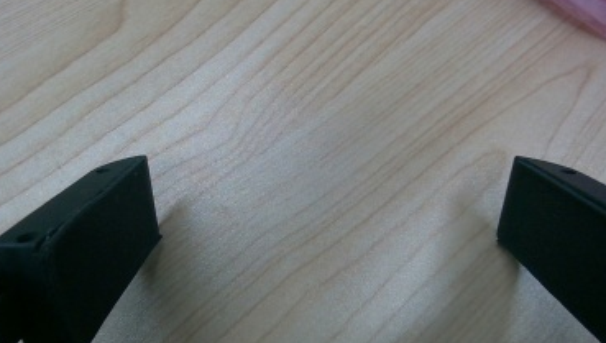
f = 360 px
Operator: 5.8 inches — is the spot at pixel (199, 181) closer than that to the camera? Yes or no?
Robot: Yes
Operator: Estimate the camera's range to the spot at pixel (434, 77). Answer in inches. Reply in plain English.
Robot: Roughly 4.6 inches from the viewpoint.
Operator: Determine whether the pink bag at (598, 0) is positioned at a distance of less than 9.6 inches from the camera. Yes or no?
Robot: Yes
Operator: How far does the camera sit from the spot at pixel (18, 43)? Answer in inches. Reply in plain English.
Robot: The spot at pixel (18, 43) sits about 4.8 inches away.
Operator: Would you say the spot at pixel (127, 261) lies more than 5 inches from where the camera is? Yes or no?
Robot: No
